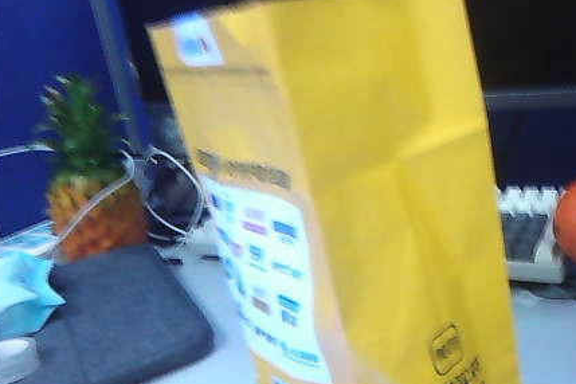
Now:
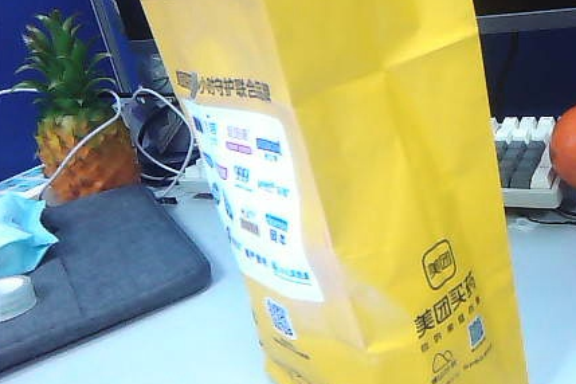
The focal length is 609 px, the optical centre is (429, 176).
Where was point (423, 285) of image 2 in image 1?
[430, 371]
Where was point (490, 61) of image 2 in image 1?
[496, 133]
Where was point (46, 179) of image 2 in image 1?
[54, 237]
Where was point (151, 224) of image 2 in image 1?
[156, 287]
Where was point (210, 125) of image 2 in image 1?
[228, 204]
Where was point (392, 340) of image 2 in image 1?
out of view
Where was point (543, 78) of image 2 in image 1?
[547, 151]
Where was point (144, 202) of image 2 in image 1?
[150, 263]
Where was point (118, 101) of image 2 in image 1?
[131, 162]
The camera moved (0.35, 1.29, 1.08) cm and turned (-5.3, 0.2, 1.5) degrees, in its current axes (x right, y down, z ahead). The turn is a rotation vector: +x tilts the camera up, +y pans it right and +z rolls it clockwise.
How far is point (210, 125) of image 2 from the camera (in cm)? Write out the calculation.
Same point in image 1: (228, 204)
Lens distortion: small
Without the rotation = (228, 204) rotated by (5.3, -0.2, -1.5) degrees = (226, 153)
Parallax in y = 153 − 125 = 28 px
Pixels from centre = 153 − 176 = -23 px
Depth = (focal length × move down − pixels from centre × move ahead) ÷ parallax = (609 × 1.29 − (-23) × 1.08) ÷ 28 = (785.61 − (-24.84)) ÷ 28 = 810.45 ÷ 28 = 28.9 cm
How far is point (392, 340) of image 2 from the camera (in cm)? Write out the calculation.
Same point in image 1: out of view, so can't triangulate
Depth ≈ 26.3 cm
